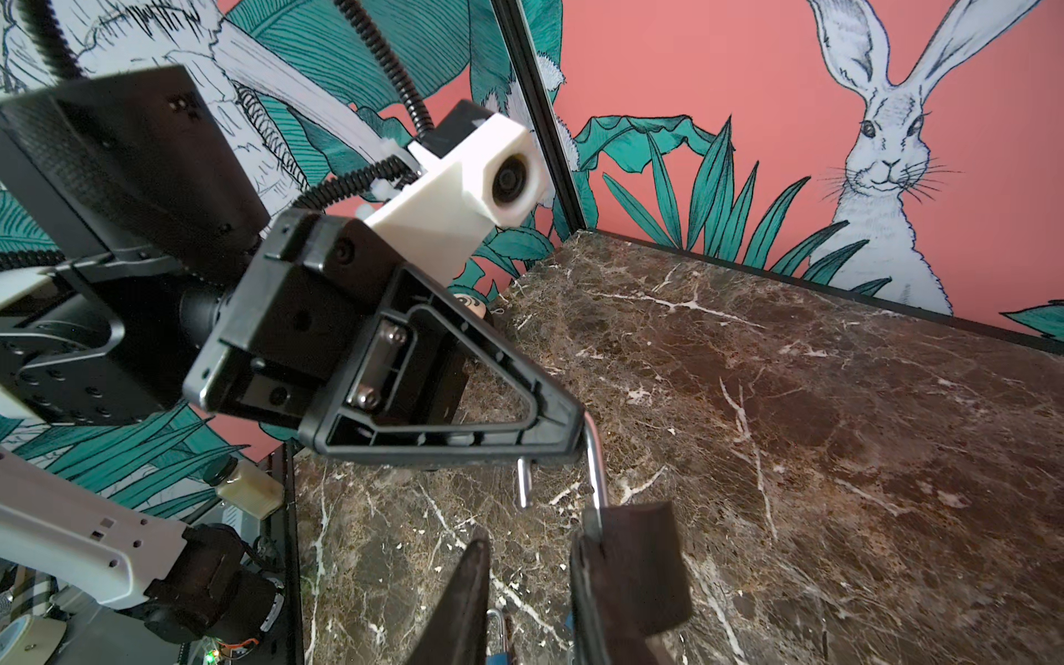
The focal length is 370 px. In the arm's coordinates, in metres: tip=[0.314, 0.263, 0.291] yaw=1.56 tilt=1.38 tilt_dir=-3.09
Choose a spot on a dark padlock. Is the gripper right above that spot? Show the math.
Dark padlock: pixel (639, 567)
Where the gripper would land: below the image
Gap right in the image ~ 0.028 m
Gap up in the image ~ -0.004 m
Image right, in the arm's axes = (cos(yaw), sin(yaw)) = (cos(1.56), sin(1.56)) = (0.011, 1.000)
Image up, in the arm's axes = (-sin(yaw), cos(yaw)) = (-1.000, 0.011)
Move = gap right * image right + gap up * image up = 0.028 * (0.011, 1.000) + (-0.004) * (-1.000, 0.011) = (0.004, 0.028) m
Target = tip + move = (0.314, 0.263) + (0.004, 0.028) = (0.318, 0.291) m
Length of the move = sqrt(0.004**2 + 0.028**2) = 0.028 m
Lined up (within 0.02 m)? 0.028 >= 0.02, so no
